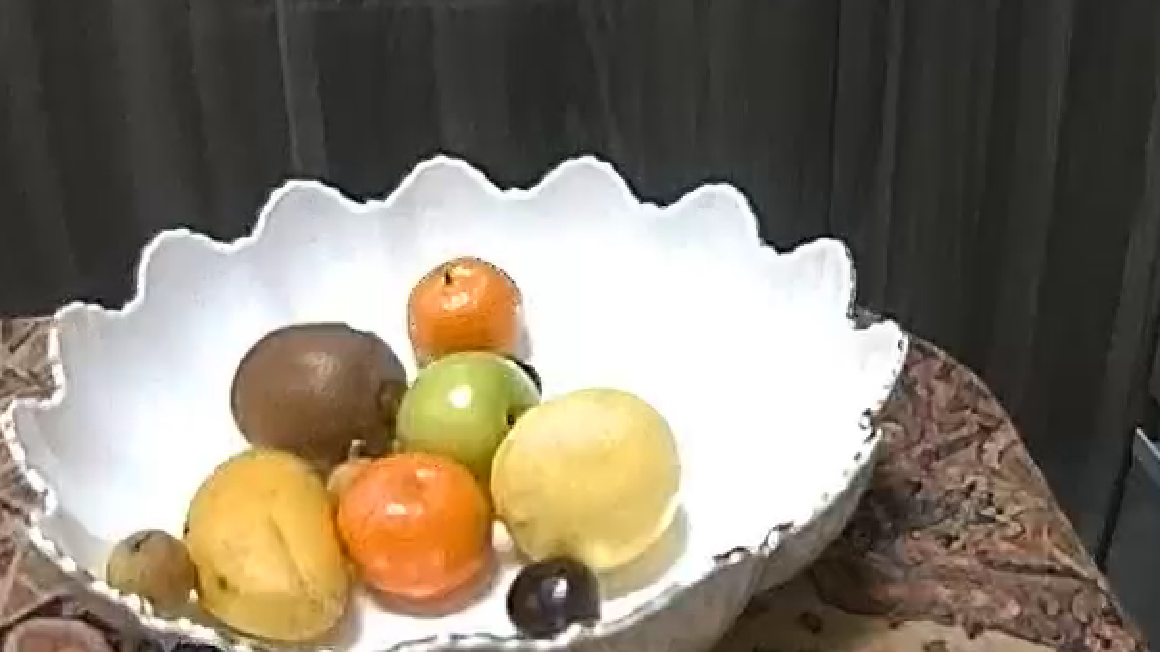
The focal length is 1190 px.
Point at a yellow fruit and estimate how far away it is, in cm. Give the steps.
Pixel: (589, 479)
Edge pixels: (493, 456), (678, 500)
Apparent size = √((678 − 493)² + (500 − 456)²) = 190 px
Real size ≈ 5.6 cm
Depth = focal length × real size ÷ apparent size = 1190 × 5.6 ÷ 190 = 35.1 cm
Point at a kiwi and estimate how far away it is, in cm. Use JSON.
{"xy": [314, 385], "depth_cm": 37.3}
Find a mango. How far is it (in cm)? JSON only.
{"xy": [262, 541], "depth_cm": 31.7}
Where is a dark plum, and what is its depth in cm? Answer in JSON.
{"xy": [553, 593], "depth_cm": 32.2}
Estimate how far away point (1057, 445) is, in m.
0.644
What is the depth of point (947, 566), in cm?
37.2
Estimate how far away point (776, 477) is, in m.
0.372
